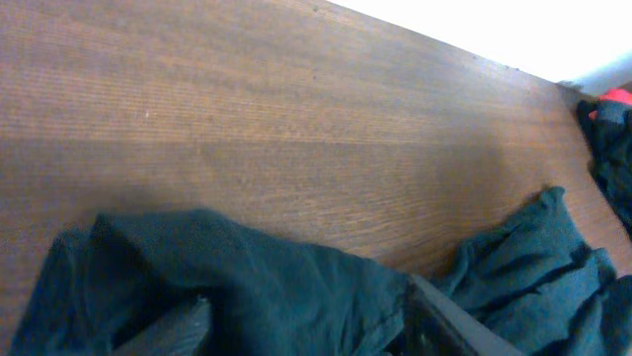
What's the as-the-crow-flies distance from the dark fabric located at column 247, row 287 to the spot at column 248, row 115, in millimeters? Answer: Approximately 106 millimeters
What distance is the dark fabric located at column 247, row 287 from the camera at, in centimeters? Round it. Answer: Approximately 14 centimeters
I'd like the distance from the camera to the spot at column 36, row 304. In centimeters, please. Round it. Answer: Approximately 11 centimeters
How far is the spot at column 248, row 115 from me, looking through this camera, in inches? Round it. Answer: Approximately 8 inches
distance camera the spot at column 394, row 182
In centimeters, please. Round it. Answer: Approximately 25 centimeters
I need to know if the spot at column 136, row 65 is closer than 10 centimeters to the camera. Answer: Nope
